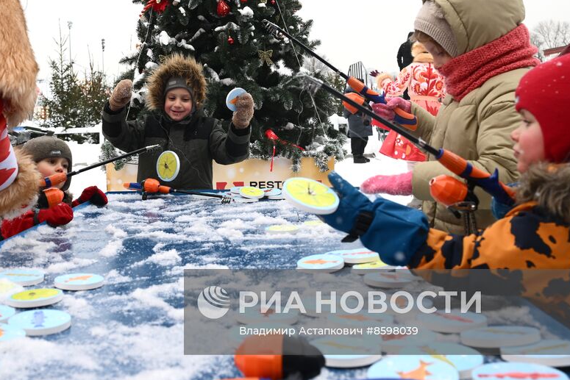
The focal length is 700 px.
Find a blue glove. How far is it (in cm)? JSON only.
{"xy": [379, 223], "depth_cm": 94.9}
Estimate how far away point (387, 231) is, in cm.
94.8
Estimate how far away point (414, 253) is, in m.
0.939
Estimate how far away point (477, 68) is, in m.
1.560
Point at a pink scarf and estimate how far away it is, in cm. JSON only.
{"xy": [489, 62], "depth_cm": 154.5}
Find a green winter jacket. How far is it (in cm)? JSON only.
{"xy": [482, 106], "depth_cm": 149.7}
